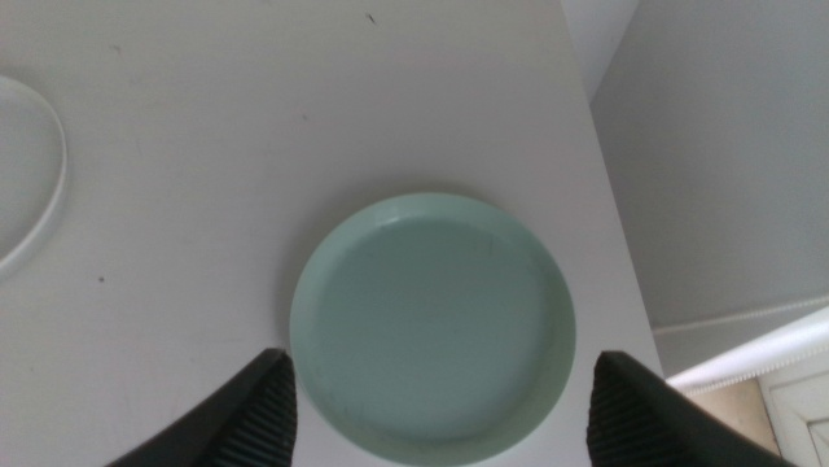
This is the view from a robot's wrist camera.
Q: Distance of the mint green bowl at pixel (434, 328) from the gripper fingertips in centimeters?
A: 28.1cm
